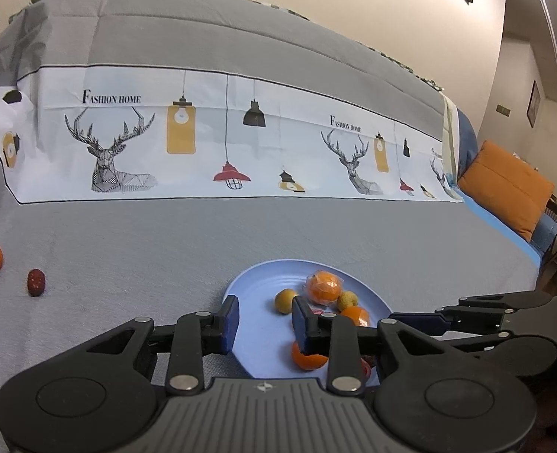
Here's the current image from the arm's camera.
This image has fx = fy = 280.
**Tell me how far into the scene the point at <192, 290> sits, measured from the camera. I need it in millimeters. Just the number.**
291

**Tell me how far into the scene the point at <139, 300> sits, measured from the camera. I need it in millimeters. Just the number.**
255

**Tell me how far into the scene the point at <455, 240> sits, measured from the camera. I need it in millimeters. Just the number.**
640

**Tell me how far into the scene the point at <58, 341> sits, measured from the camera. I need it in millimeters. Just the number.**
174

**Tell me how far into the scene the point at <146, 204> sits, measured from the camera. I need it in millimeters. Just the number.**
413

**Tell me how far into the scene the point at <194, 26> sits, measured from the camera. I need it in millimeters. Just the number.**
486

